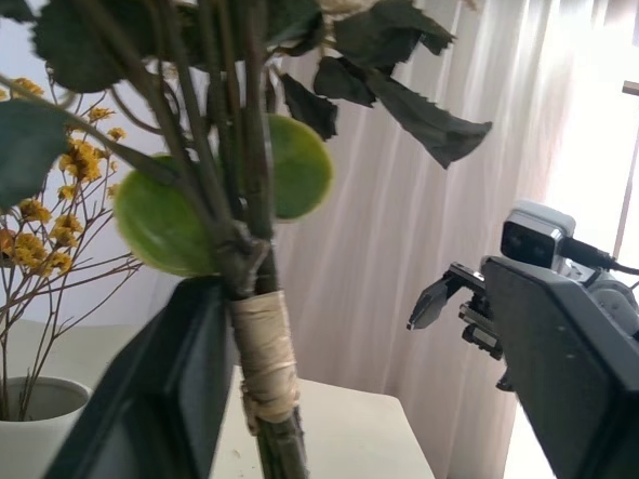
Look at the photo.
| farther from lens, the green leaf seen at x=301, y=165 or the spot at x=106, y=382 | the green leaf seen at x=301, y=165 |
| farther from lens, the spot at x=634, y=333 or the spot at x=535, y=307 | the spot at x=634, y=333 |
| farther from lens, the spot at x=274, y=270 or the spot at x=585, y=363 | the spot at x=274, y=270 |
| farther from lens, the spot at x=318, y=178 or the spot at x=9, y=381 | the spot at x=9, y=381 |
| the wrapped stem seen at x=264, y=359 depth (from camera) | 9 centimetres |
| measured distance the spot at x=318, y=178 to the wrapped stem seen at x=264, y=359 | 4 centimetres |
